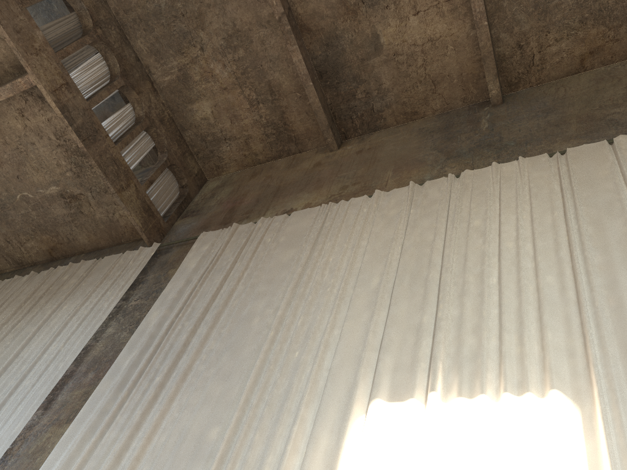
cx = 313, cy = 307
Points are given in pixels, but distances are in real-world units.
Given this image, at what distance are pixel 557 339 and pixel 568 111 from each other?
5155 millimetres

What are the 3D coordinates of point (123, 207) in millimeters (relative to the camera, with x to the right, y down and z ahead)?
(-3584, -1891, 10176)

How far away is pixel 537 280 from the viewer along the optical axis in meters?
5.60

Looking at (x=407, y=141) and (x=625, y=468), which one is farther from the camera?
(x=407, y=141)

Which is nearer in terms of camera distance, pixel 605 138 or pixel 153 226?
pixel 605 138

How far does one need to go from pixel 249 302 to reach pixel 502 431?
13.4 ft

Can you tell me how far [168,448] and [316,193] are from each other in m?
5.54

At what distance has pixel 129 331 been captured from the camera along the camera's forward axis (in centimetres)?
857

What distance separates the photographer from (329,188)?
971 cm

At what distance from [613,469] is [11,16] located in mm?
10077

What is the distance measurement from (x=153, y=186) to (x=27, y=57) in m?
3.38

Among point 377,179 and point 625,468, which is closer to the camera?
point 625,468

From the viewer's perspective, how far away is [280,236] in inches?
340

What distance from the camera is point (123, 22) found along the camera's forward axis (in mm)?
10624

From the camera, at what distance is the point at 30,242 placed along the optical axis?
12366 millimetres

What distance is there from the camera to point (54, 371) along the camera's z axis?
27.0 ft

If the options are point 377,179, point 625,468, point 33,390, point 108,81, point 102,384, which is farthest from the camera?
point 108,81

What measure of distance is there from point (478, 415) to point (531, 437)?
48 cm

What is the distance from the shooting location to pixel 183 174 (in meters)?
11.9

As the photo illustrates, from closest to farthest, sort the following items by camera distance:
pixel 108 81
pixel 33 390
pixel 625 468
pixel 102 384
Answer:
pixel 625 468 < pixel 102 384 < pixel 33 390 < pixel 108 81

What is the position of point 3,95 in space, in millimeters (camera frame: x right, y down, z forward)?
(-5268, -3609, 9158)

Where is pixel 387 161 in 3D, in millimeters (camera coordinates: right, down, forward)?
(1317, -2605, 9605)

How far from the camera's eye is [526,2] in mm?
8759
